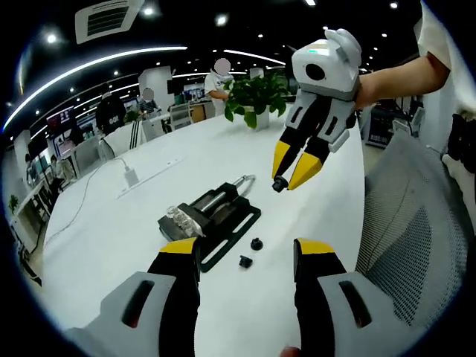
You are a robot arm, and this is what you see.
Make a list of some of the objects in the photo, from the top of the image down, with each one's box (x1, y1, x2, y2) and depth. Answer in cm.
- green potted plant: [224, 74, 289, 129], 68.6 cm
- gray mesh office chair: [170, 103, 192, 130], 295.4 cm
- green potted plant: [123, 110, 139, 123], 259.8 cm

